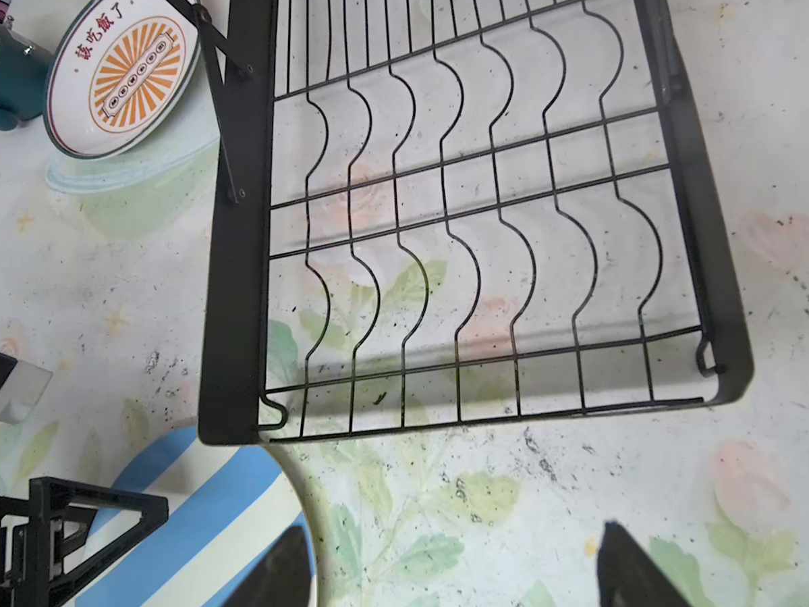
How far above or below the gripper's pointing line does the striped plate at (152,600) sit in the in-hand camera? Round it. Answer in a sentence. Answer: Go 24 cm down.
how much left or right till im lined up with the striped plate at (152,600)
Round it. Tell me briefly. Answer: Approximately 21 cm left.
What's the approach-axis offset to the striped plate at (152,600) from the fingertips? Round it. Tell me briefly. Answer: Looks like 14 cm.
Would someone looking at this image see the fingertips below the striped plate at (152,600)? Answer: No.
